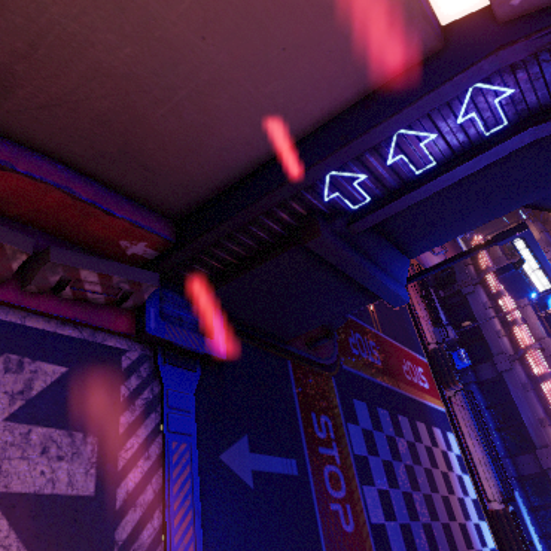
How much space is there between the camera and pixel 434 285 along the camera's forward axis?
1291 inches

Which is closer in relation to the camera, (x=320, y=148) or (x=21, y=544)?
(x=21, y=544)

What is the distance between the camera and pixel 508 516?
22745 mm

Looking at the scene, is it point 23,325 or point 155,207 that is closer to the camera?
point 23,325

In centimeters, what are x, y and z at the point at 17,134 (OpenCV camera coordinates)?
(-426, -233, 743)

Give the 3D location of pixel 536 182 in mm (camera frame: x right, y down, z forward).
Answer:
(5656, -2080, 10464)

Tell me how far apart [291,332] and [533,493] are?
20.2 meters

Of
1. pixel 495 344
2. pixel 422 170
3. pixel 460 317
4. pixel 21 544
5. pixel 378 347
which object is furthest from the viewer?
pixel 460 317

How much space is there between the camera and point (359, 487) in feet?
49.3

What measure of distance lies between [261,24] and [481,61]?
11.2 ft

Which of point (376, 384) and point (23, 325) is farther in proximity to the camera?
point (376, 384)

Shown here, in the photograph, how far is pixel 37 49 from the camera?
6.17 metres

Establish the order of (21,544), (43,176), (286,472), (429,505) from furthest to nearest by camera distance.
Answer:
(429,505) > (286,472) > (43,176) > (21,544)

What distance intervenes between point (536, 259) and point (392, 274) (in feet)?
23.0

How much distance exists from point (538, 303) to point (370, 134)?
25430mm

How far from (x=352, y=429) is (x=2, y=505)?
11416 mm

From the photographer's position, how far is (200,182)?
9.42 metres

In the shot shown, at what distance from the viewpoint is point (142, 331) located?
9.77 meters

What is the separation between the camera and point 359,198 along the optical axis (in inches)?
388

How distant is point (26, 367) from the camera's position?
307 inches

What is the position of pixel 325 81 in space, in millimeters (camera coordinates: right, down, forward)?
(840, -3324, 7801)

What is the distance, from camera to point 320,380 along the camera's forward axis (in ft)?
52.2

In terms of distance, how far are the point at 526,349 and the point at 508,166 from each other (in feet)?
67.1
